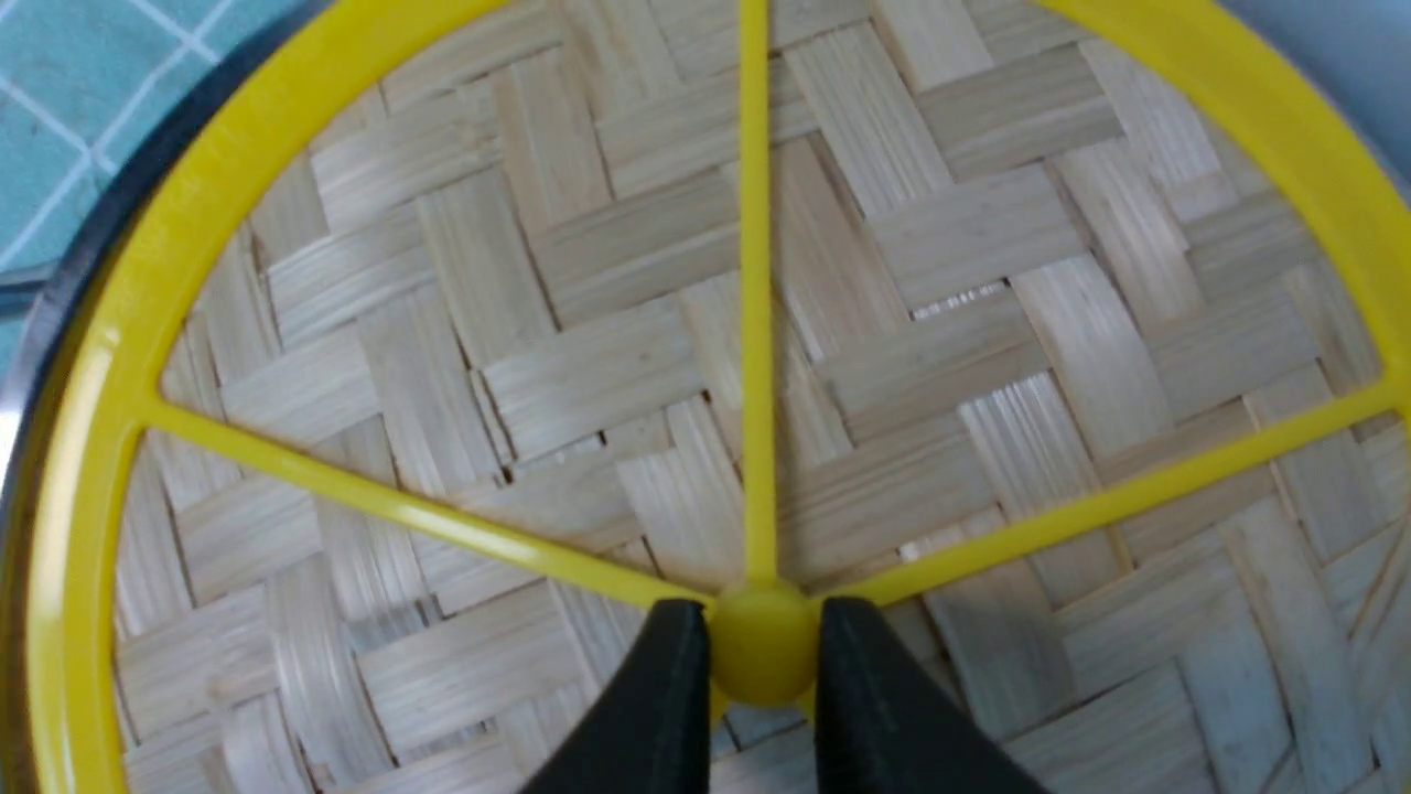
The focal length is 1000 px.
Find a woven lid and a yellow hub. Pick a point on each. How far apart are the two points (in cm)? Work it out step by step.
Woven lid: pixel (1065, 304), depth ≈ 12.9 cm
Yellow hub: pixel (766, 615), depth ≈ 11.5 cm
Difference in the image plane ≈ 5.4 cm
Depth difference = 12.9 − 11.5 = 1.4 cm
Distance = √(difference in the image plane² + depth difference²) = √(5.4² + 1.4²) = 5.6 cm
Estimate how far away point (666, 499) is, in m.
0.126
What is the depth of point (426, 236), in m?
0.136
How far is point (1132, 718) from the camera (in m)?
0.116
